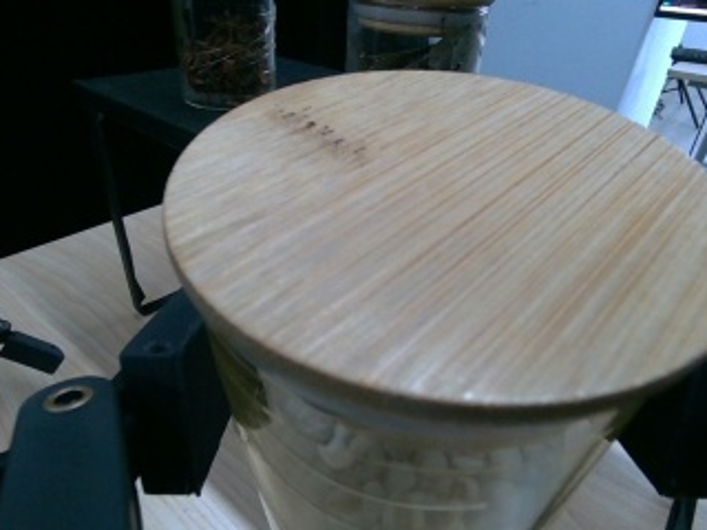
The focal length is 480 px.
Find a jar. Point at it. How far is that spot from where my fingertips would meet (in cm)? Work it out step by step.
Where the fingertips would meet: at (403, 292), depth ≈ 11.2 cm
Jar: at (224, 27), depth ≈ 29.9 cm
Forward = object depth − fingertip depth = 29.9 − 11.2 = 18.7 cm
Right of the fingertips ≈ -9.7 cm
Down from the fingertips ≈ -15.5 cm
Total distance = √(forward² + right² + down²) = √(18.7² + (-9.7)² + (-15.5)²) = 26.2 cm
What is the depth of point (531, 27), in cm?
158.7
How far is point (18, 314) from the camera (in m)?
0.459
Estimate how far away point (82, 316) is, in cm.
46.2
